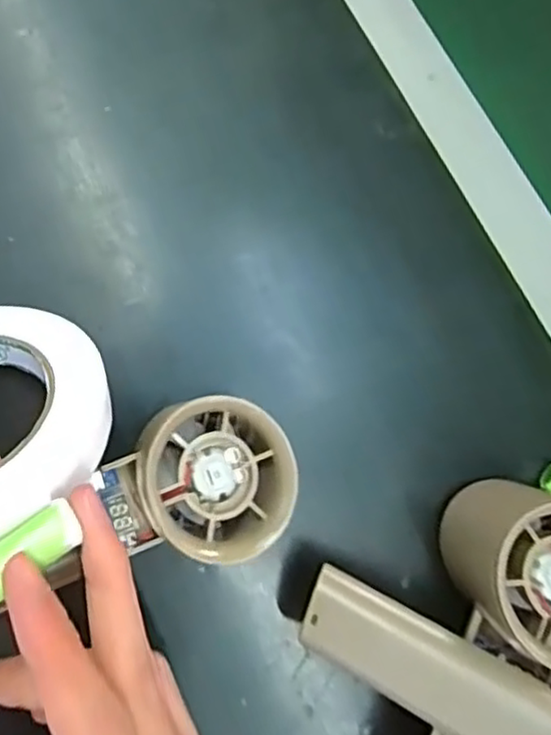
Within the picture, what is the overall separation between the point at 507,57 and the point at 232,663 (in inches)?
16.62

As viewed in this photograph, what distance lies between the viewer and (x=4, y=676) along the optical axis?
0.214 metres

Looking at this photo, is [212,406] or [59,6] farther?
[59,6]

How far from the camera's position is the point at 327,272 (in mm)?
324

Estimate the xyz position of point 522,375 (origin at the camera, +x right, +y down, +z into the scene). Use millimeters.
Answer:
(114, -4, 338)

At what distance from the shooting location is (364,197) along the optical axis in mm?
326

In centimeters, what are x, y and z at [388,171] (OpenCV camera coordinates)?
(5.8, -10.4, 32.8)

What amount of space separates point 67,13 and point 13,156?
0.295 ft

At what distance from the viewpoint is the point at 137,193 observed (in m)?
0.302

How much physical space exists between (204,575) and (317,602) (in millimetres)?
51

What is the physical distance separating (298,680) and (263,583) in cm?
3.8

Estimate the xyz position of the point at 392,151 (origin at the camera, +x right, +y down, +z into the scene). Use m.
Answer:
(0.061, -0.116, 0.329)

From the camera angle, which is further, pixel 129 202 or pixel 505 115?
pixel 505 115

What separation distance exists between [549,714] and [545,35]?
1.301ft

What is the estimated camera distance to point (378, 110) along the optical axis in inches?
12.98

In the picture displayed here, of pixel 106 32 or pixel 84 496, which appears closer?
pixel 84 496

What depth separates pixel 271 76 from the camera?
317 millimetres

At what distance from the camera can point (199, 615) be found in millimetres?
307

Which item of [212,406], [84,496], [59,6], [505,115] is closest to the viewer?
[84,496]

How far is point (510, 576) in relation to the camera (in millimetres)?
282

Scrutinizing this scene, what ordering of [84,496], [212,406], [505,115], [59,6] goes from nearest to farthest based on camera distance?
[84,496] < [212,406] < [59,6] < [505,115]

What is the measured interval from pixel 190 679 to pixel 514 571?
13.8 cm

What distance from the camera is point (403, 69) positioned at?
33.6cm
